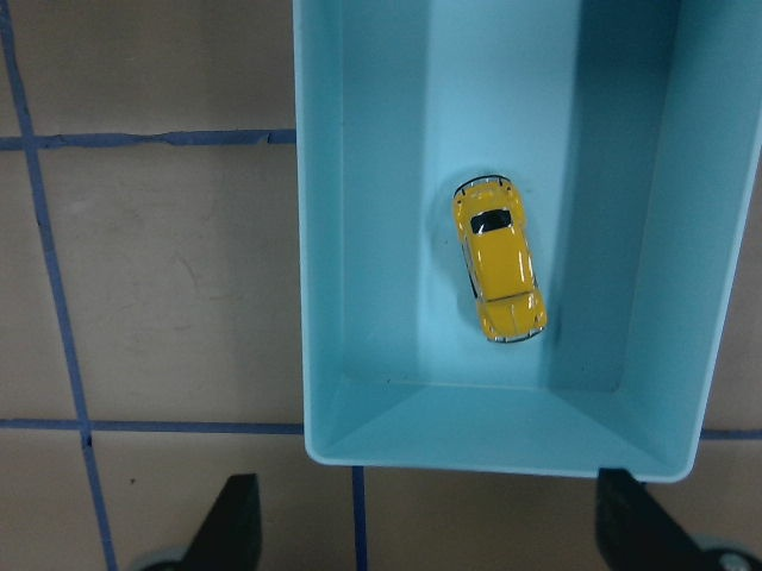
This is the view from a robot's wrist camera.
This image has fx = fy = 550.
Q1. How far is it, along the gripper's heading, from the fingertips to the light blue bin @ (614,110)?
(a) 44 cm
(b) 12 cm
(c) 85 cm
(d) 23 cm
A1. d

Q2. does the gripper's pointing line pass within 5 cm of the yellow beetle car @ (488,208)
(a) Yes
(b) No
A2. b

Q3. how far ahead of the gripper tips is the yellow beetle car along its axis
(a) 22 cm
(b) 12 cm
A3. a

Q4. on the wrist cam picture how far up or down is the light blue bin from where the fingers aim
(a) 15 cm down
(b) 15 cm up
A4. b

